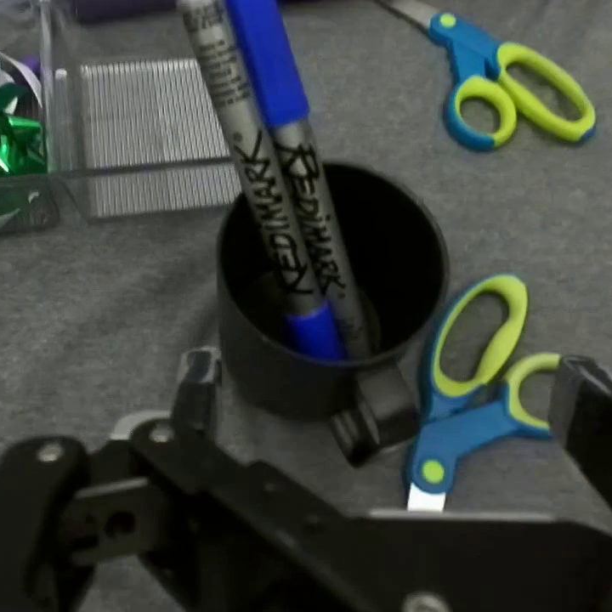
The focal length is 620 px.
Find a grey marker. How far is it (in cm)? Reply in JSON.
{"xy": [210, 31], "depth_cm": 18.9}
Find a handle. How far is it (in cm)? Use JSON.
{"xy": [572, 130], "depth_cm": 37.1}
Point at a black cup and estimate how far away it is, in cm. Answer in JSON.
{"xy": [357, 393], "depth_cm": 22.9}
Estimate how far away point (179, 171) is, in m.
0.297
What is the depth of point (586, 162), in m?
0.378
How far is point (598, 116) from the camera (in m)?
0.395
